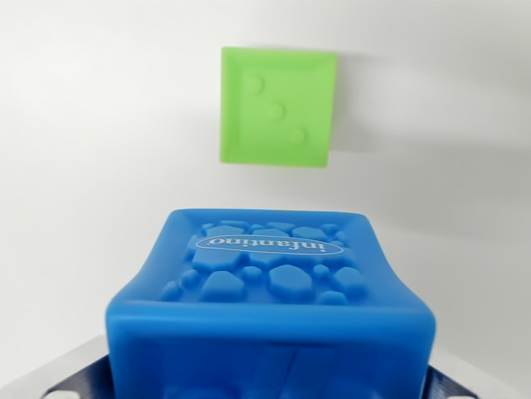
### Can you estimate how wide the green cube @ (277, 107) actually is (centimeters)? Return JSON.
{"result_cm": 5.4}

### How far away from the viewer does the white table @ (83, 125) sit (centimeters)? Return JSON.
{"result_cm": 25.4}

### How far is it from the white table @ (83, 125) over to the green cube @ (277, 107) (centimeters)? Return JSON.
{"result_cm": 12.6}

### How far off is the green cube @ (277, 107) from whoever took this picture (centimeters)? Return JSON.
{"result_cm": 20.3}

